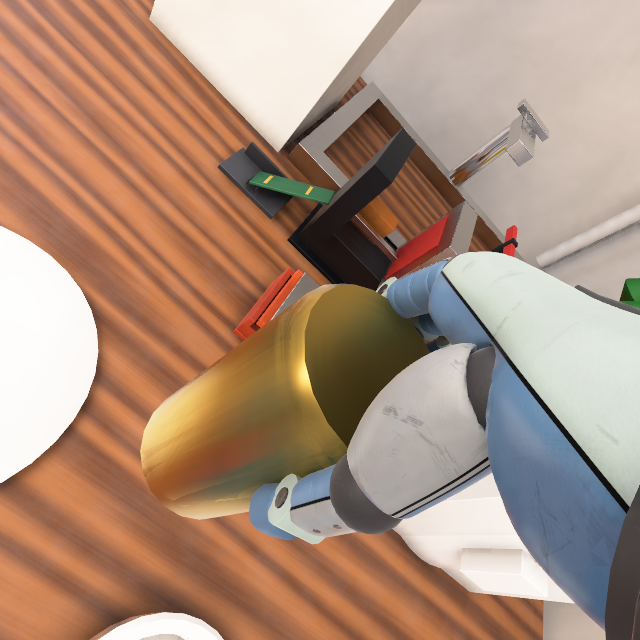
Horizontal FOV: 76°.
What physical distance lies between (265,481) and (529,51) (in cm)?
172.6

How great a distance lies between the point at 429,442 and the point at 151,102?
33.89 inches

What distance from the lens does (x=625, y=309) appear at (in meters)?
0.070

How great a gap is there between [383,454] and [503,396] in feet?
0.090

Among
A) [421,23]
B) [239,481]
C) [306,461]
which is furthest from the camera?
[421,23]

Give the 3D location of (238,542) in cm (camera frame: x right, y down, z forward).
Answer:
(-10.8, 29.6, 54.1)

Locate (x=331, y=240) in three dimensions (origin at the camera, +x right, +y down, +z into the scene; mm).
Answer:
(23, -157, 802)

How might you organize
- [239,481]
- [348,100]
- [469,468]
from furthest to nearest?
[348,100] > [239,481] > [469,468]

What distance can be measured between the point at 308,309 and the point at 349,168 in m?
1.033

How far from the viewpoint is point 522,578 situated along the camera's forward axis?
0.541 metres

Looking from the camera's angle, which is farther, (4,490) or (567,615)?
(567,615)

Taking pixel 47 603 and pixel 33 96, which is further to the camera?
pixel 33 96

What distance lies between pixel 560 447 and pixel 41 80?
32.95 inches

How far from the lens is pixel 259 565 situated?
21.49 inches

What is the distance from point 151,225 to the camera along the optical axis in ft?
2.127

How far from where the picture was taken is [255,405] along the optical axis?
119 millimetres

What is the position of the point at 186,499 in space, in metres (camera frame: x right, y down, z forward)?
(-0.055, 0.074, 0.168)

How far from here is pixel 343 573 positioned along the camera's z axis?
61.4 cm

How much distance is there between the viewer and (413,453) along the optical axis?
7.7 centimetres

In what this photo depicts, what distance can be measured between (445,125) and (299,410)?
1.782m

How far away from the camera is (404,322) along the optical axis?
14.4 centimetres

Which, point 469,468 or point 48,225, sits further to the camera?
point 48,225

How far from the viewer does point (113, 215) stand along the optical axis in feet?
2.020
